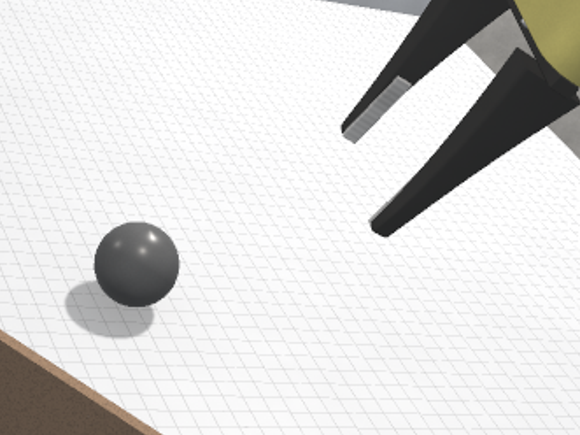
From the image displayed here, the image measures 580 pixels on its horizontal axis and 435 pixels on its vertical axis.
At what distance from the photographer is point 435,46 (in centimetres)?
59.2

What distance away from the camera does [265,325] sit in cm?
71.0

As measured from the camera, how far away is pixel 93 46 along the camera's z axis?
911 millimetres

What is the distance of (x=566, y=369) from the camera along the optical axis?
78.0 cm
